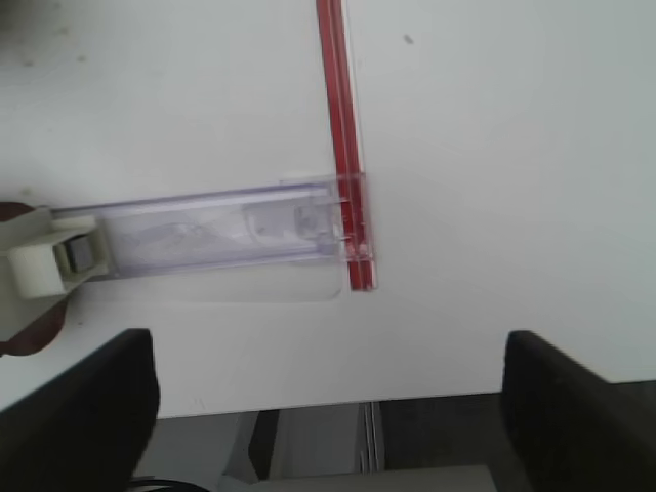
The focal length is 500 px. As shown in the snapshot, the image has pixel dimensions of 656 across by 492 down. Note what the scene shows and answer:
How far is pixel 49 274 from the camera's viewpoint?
0.18 meters

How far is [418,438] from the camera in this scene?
0.95m

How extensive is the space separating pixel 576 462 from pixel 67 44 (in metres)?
0.23

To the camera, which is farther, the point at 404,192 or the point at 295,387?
the point at 295,387

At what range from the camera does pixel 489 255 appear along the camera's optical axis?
0.725 ft

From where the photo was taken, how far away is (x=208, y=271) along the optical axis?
0.23 metres

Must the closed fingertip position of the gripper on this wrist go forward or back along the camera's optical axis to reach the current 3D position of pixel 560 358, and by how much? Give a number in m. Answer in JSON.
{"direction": "back", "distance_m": 0.018}

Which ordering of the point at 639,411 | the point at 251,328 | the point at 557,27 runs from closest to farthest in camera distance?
the point at 639,411 → the point at 557,27 → the point at 251,328

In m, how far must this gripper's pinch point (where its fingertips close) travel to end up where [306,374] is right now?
0.12

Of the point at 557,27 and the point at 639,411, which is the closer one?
the point at 639,411

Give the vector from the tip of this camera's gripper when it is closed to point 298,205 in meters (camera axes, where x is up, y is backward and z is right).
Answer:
(0.044, -0.099, -0.014)

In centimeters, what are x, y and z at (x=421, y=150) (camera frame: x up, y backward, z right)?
(3.4, -21.1, 3.8)

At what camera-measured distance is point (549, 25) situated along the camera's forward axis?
0.20 meters

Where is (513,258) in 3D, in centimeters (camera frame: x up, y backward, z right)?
(-1.2, -22.1, 8.0)

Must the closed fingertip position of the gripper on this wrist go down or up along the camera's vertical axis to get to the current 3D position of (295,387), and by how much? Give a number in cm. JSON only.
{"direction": "down", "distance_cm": 4.2}

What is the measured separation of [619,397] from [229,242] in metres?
0.17

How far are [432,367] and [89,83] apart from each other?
0.640ft

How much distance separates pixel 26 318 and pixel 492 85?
0.20m

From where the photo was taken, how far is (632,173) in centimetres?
21.1

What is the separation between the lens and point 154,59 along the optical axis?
0.21m

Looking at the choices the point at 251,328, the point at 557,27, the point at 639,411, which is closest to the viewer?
the point at 639,411

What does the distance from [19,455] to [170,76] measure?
0.17 meters

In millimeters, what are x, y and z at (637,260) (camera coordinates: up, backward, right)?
(-13, -219, 133)

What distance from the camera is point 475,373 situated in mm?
235

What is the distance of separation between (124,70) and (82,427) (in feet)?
0.53

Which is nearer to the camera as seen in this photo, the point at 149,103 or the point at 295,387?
the point at 149,103

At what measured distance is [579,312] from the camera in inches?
8.88
